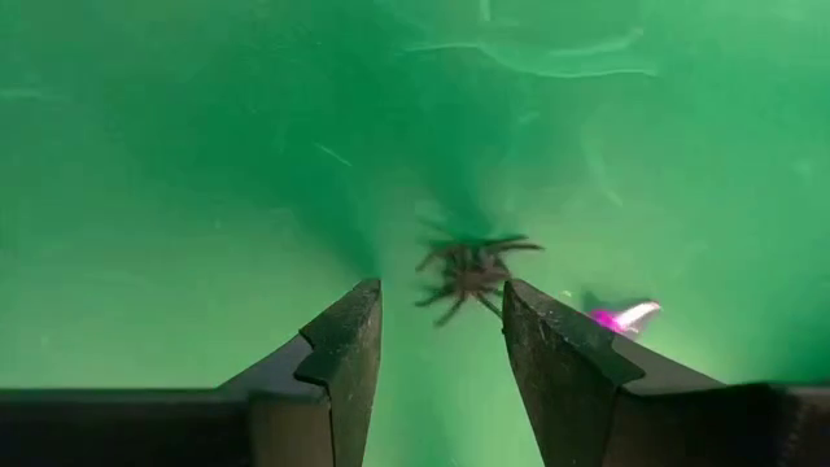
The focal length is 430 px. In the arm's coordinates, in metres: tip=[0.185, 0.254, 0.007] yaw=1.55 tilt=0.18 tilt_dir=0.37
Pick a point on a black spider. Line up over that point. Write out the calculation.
Black spider: pixel (468, 270)
Going straight down, the gripper lands at: (453, 291)
Error right in the image ~ 0.004 m
Error up in the image ~ 0.006 m
Image right, in the arm's axes = (cos(yaw), sin(yaw)) = (cos(1.55), sin(1.55)) = (0.021, 1.000)
Image up, in the arm's axes = (-sin(yaw), cos(yaw)) = (-1.000, 0.021)
Move = error right * image right + error up * image up = 0.004 * (0.021, 1.000) + 0.006 * (-1.000, 0.021) = (-0.006, 0.004) m
Goal = tip + move = (0.185, 0.254) + (-0.006, 0.004) = (0.179, 0.258) m
Length of the move = sqrt((-0.006)**2 + 0.004**2) = 0.007 m
Lined up before the move (within 0.02 m)? 0.007 < 0.02, so yes
